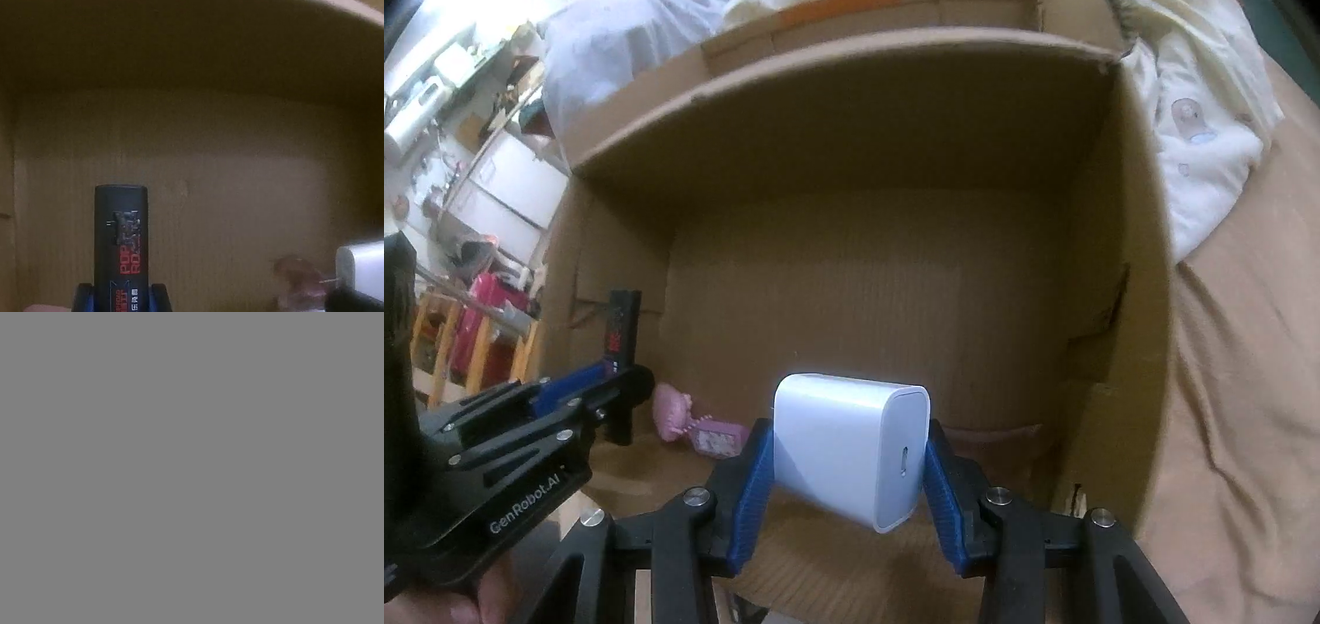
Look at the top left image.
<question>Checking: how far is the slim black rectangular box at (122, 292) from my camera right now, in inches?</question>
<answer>3.8 in</answer>
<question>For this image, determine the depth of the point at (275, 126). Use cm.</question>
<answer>22.3 cm</answer>
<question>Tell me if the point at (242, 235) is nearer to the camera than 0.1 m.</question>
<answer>No</answer>
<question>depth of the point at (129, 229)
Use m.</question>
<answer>0.102 m</answer>
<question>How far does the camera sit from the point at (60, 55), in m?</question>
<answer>0.151 m</answer>
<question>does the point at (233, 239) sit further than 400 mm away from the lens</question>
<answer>No</answer>
